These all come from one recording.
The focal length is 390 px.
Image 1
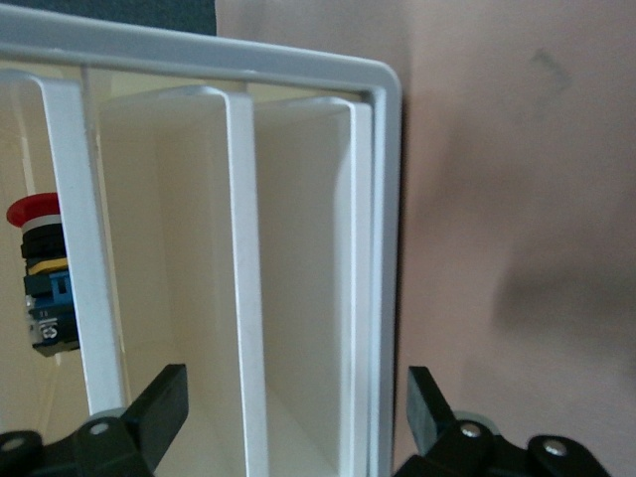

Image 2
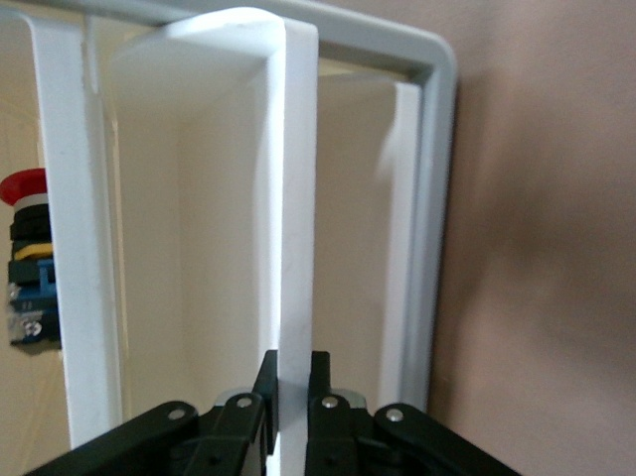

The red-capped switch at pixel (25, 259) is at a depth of 0.15 m.
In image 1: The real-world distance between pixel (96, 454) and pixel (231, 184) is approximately 0.11 m.
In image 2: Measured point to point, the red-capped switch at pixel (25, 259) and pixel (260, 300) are 0.10 m apart.
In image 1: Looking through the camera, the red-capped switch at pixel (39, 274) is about 0.18 m away.
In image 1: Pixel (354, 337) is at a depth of 0.23 m.
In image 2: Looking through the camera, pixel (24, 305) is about 0.15 m away.
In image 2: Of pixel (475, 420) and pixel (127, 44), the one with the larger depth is pixel (475, 420).
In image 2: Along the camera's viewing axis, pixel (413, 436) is 0.10 m out.
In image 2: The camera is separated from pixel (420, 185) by 0.18 m.
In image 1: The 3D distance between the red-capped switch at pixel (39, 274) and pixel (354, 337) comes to 0.17 m.
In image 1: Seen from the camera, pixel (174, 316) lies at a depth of 0.48 m.
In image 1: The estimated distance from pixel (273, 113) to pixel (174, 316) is 0.34 m.
